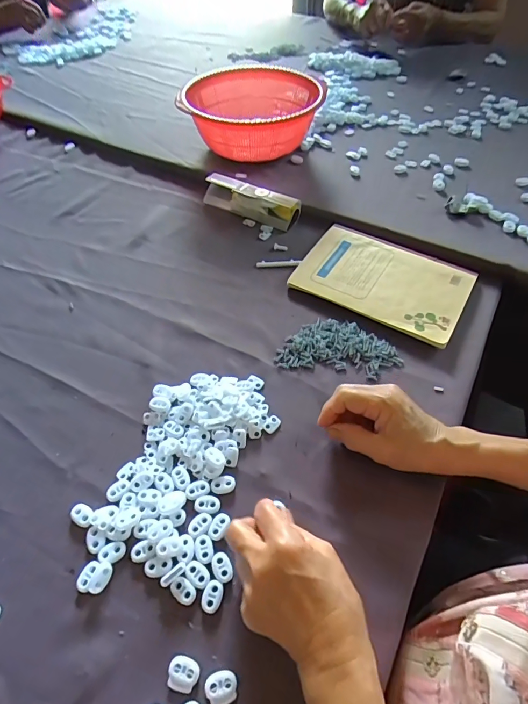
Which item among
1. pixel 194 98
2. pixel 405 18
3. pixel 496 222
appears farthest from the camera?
pixel 405 18

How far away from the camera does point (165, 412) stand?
1.383 feet

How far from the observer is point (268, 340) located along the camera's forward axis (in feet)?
1.59

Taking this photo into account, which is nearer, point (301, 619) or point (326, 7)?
point (301, 619)

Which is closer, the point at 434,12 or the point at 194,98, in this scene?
the point at 194,98

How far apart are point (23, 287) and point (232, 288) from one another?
11.29 inches

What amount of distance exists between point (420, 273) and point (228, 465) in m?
0.35

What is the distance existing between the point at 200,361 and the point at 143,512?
172 millimetres

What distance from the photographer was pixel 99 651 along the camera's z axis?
1.001ft

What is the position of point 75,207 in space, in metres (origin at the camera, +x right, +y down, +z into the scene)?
(-0.313, -0.240, 0.671)

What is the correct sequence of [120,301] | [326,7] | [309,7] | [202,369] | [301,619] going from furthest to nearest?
[309,7] → [326,7] → [120,301] → [202,369] → [301,619]

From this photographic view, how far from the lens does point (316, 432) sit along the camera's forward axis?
408 mm

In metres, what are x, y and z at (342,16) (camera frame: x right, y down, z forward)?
(0.227, -0.972, 1.173)

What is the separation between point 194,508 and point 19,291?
0.40 m

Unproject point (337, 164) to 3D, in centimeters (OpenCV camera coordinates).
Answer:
(13.2, -33.5, 72.2)

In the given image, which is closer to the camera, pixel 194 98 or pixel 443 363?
pixel 443 363

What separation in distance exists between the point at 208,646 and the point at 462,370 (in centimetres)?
36.2

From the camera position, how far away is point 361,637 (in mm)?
261

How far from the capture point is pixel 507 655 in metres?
0.24

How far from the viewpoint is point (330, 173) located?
0.71m

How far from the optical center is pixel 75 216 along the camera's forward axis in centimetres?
65.4

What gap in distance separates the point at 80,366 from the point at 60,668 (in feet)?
0.92

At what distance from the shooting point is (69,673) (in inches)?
11.74
